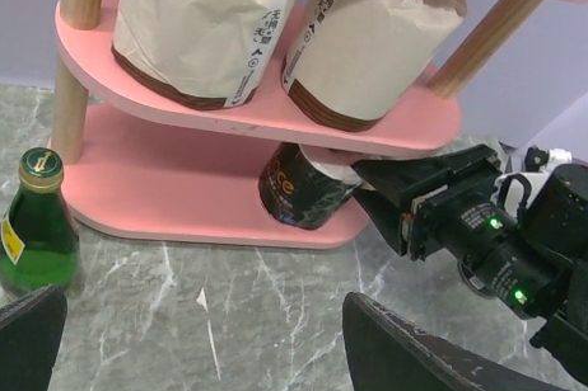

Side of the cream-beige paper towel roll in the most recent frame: right.
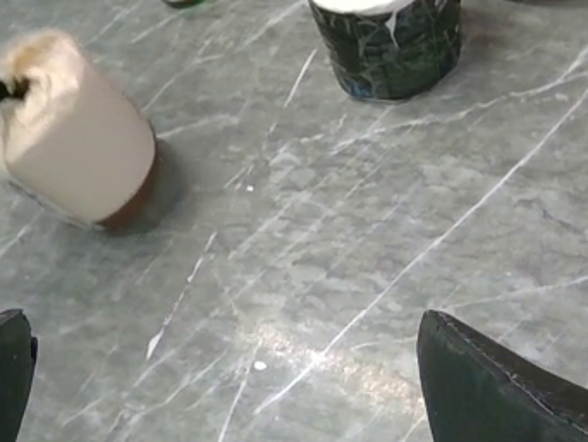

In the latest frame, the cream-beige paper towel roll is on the left.
